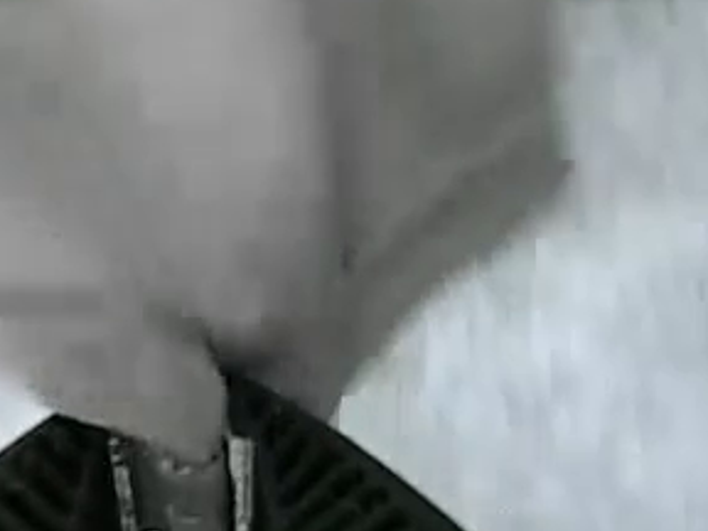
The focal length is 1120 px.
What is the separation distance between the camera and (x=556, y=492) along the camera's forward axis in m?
0.20

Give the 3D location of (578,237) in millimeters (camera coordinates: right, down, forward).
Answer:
(35, -5, 181)

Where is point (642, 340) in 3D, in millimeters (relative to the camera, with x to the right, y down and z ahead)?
(46, 12, 188)

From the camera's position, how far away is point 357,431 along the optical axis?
0.19 metres

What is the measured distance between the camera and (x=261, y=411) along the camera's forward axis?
12.0cm

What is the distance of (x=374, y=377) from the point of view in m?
0.19

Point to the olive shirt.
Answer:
[210,18]

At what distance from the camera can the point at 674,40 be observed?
0.560 feet

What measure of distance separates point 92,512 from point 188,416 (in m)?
0.01

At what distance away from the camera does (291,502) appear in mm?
105

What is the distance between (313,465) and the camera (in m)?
0.11

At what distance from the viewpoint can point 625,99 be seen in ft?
0.57
